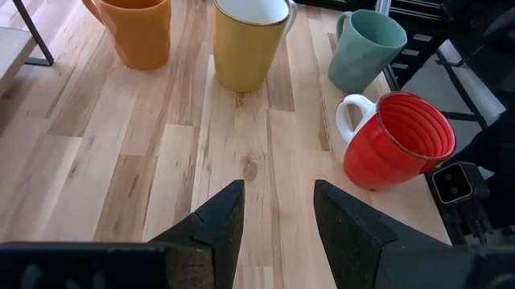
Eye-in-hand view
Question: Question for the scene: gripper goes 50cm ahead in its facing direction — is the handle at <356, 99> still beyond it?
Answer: No

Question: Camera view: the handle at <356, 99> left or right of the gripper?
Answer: I'd say right.

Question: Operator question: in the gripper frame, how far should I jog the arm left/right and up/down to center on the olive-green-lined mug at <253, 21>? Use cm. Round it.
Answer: Move 2cm left and 9cm up.

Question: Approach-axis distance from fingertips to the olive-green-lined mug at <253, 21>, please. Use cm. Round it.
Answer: Around 22cm forward.

